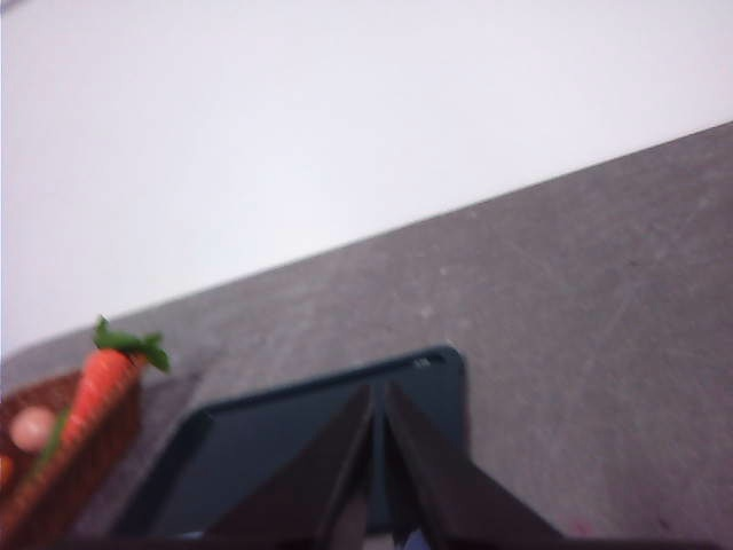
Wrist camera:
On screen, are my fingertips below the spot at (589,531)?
no
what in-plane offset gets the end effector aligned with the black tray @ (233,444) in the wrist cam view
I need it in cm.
11.7 cm to the left; 21.3 cm down
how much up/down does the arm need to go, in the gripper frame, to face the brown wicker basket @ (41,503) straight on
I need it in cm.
21.9 cm down
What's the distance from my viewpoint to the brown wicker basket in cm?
around 37.4 cm
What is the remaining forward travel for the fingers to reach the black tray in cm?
around 24.2 cm
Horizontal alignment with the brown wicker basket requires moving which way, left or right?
left
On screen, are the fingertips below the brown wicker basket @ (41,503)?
no
